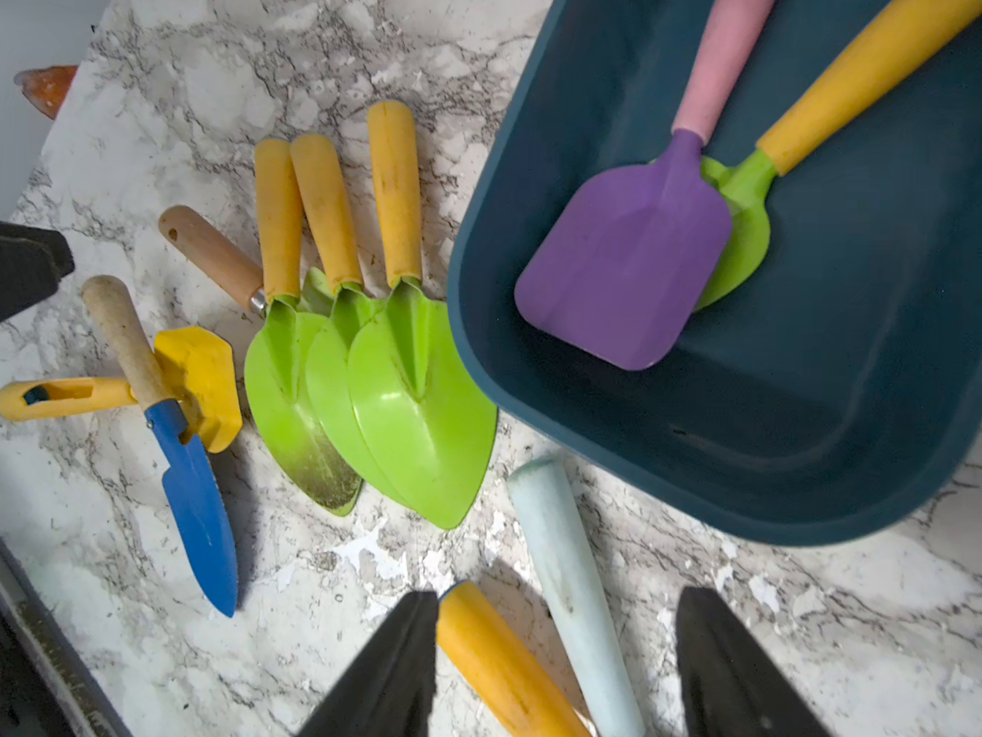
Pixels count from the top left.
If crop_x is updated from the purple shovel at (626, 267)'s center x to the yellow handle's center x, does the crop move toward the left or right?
Right.
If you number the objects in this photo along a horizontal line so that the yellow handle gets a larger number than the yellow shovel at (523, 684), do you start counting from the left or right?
Left.
